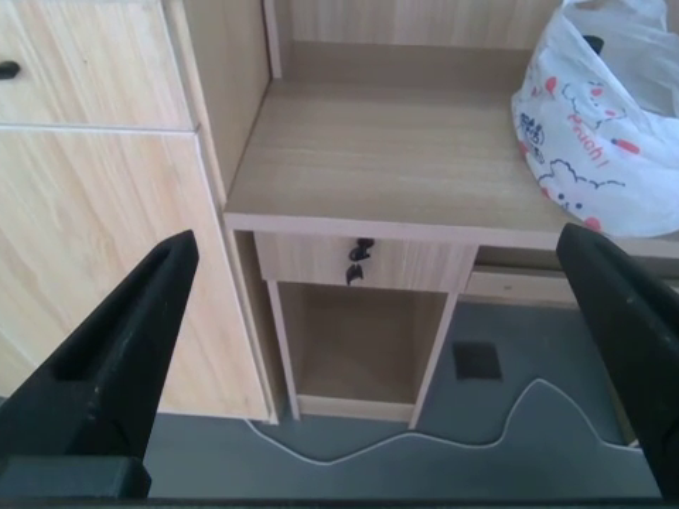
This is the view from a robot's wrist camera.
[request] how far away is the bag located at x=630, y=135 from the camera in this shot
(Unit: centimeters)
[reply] 45.4 centimeters from the camera.
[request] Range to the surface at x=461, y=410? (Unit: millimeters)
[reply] Estimated at 986 millimeters.
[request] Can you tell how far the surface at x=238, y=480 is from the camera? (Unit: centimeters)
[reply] Maybe 89.6 centimeters.
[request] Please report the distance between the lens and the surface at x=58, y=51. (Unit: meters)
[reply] Depth: 0.388 meters.
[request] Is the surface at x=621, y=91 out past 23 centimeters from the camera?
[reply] yes
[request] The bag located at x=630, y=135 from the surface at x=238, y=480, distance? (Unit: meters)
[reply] 0.864 meters or so.
